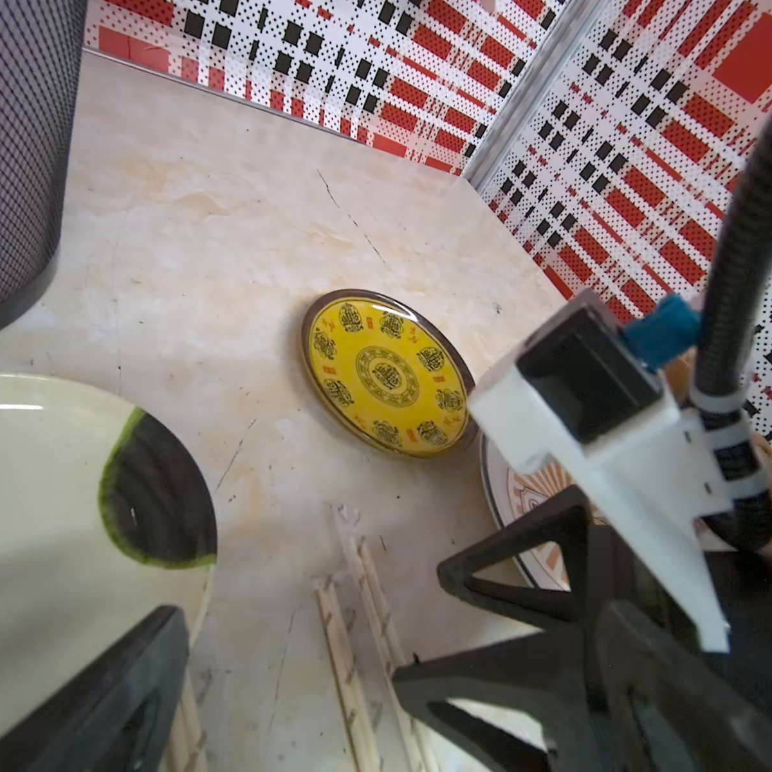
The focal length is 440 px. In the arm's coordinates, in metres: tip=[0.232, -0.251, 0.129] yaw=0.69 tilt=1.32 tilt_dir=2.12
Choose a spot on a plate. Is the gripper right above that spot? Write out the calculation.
Plate: pixel (390, 374)
Where the gripper would land: (242, 733)
Offset right in the picture ≈ 0.058 m
Offset up in the picture ≈ 0.214 m
Picture right, in the arm's axes = (cos(yaw), sin(yaw)) = (cos(0.69), sin(0.69)) = (0.771, 0.637)
Picture up, in the arm's axes = (-sin(yaw), cos(yaw)) = (-0.637, 0.771)
Move = offset right × picture right + offset up × picture up = 0.058 × (0.771, 0.637) + 0.214 × (-0.637, 0.771) = (-0.092, 0.202) m
Goal = tip + move = (0.232, -0.251) + (-0.092, 0.202) = (0.140, -0.049) m
Length of the move = √((-0.092)² + 0.202²) = 0.222 m
Lined up (within 0.02 m)? 0.222 ≥ 0.02, so no
